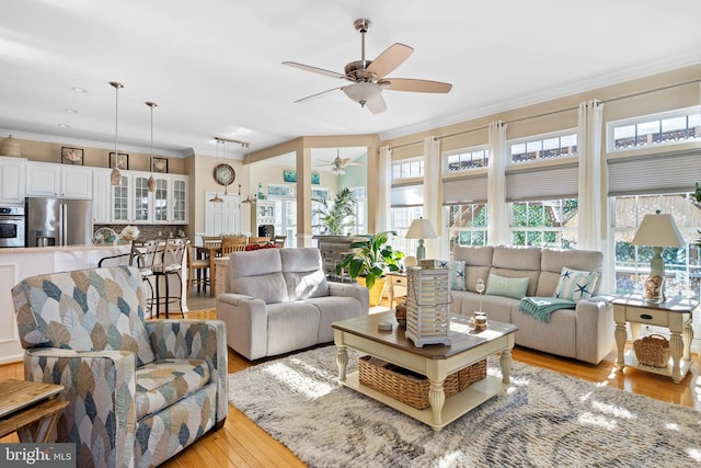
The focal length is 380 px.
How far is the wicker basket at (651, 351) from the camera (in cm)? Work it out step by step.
Edge pixels: (633, 350), (669, 350)
Real size ≈ 30.3 cm
Size in pixels = 669 − 633 = 36 px
Depth = focal length × real size / size in pixels = 380 × 30.3 / 36 = 319.8 cm
